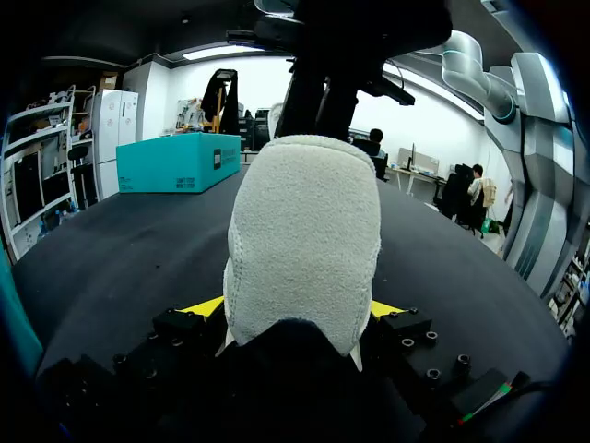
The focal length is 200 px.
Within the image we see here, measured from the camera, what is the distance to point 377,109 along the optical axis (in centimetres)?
263.6

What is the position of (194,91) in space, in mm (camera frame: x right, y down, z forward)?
(-1725, -2349, 2484)

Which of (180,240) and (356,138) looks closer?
(180,240)

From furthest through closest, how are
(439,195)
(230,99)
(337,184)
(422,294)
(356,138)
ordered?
1. (439,195)
2. (230,99)
3. (356,138)
4. (422,294)
5. (337,184)

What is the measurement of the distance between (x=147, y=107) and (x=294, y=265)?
3.718 m

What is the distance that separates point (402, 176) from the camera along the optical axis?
9.171 ft

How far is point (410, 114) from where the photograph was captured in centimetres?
261.5

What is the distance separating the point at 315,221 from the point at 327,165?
0.019 meters

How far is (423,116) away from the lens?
2596mm

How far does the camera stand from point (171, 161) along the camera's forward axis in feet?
1.221

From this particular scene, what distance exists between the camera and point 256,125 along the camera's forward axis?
2.439 meters

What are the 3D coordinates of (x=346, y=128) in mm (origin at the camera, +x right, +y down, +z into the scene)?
(35, -66, 116)

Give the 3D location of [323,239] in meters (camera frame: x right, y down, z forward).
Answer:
(0.009, 0.004, 0.061)

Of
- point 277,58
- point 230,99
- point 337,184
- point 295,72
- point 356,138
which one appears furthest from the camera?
point 277,58

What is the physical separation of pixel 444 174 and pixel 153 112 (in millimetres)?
5632

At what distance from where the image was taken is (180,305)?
0.129 meters

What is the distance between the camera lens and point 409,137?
9.133 ft

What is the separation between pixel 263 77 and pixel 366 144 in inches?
83.78

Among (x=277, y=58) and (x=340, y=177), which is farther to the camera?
(x=277, y=58)

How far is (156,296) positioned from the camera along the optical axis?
12.9cm

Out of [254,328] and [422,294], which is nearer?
[254,328]

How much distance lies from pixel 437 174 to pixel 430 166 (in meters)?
0.269

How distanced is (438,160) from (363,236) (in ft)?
13.796
